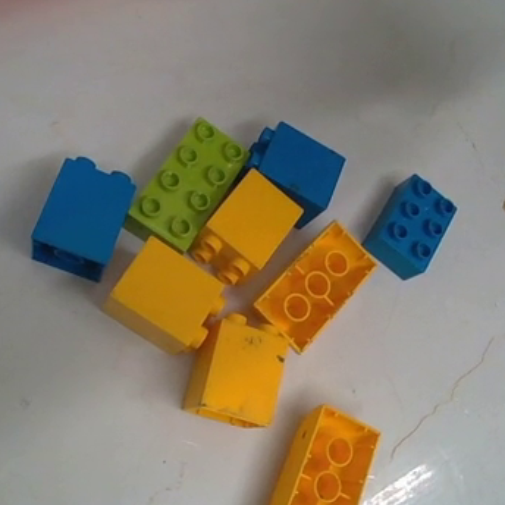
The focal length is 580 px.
the lime green brick located at (178, 201) lateral side: Left
end effector to the yellow brick located at (234, 385) axial: 122 mm
distance from camera to the lime green brick located at (178, 201): 265 mm
